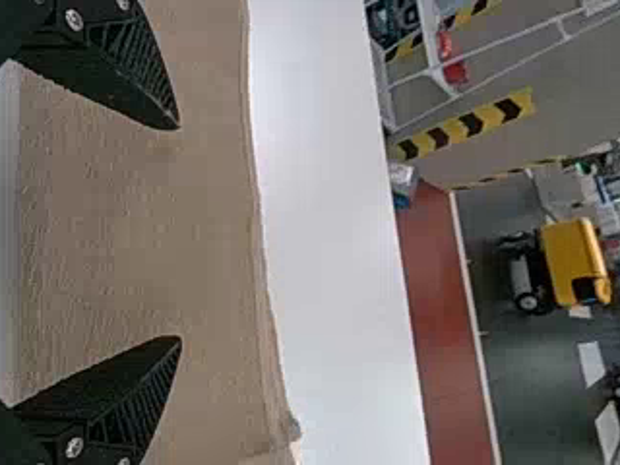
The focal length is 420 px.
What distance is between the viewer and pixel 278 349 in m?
0.322

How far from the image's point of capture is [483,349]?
283.9 cm

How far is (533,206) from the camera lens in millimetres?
5486

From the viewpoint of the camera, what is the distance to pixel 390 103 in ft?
7.812

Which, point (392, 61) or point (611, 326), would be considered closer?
point (392, 61)

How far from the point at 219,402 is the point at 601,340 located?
885.8 cm

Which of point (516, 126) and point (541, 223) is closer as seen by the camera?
point (516, 126)

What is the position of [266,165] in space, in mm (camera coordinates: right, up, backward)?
(-39, 61, -386)

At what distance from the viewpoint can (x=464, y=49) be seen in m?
2.177

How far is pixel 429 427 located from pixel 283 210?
2.016 metres

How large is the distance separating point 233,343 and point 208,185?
4.50 inches

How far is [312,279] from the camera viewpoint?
0.391 metres

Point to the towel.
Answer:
(132, 223)

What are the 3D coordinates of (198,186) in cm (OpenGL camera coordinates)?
(-7.8, 3.2, -30.6)

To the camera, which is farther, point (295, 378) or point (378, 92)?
point (378, 92)

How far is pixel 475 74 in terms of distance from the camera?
207.2 centimetres

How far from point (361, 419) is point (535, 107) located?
78.78 inches

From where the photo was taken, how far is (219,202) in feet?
1.035
